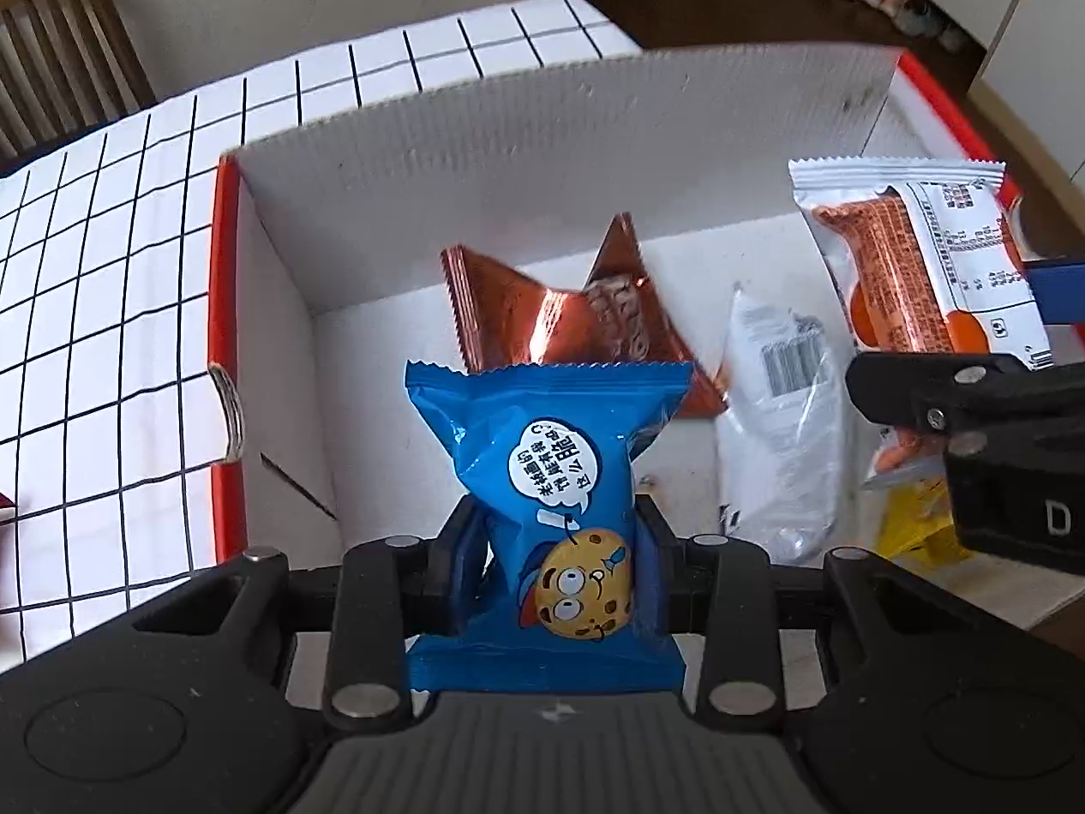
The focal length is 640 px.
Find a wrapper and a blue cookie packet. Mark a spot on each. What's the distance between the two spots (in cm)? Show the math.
Wrapper: pixel (512, 318), depth ≈ 23.0 cm
Blue cookie packet: pixel (541, 442), depth ≈ 13.1 cm
Gap in the image plane ≈ 3.4 cm
Depth gap = 23.0 − 13.1 = 9.9 cm
Total distance = √(gap in the image plane² + depth gap²) = √(3.4² + 9.9²) = 10.5 cm
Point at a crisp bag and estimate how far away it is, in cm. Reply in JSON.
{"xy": [916, 244], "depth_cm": 14.8}
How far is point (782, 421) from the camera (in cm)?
23.8
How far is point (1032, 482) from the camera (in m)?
0.073
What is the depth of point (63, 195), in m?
0.334
